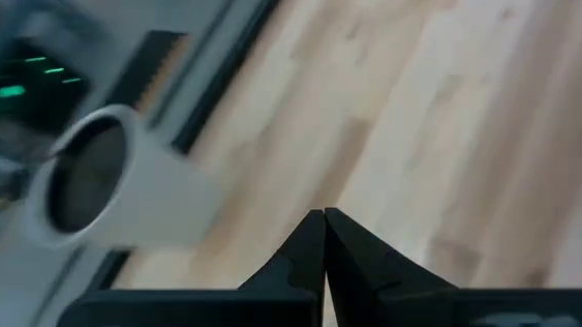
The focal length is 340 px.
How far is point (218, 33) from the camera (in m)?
1.897
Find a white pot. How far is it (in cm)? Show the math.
Position in the image: (157, 213)
Endpoints: (122, 245), (124, 106)
Apparent span = sqrt((124 - 122)^2 + (245 - 106)^2) = 139 px
Actual span ≈ 12.8 cm
Depth = focal length * actual span / apparent span = 340 * 12.8 / 139 = 31.3 cm
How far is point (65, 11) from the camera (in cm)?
262.6
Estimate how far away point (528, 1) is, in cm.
32.0
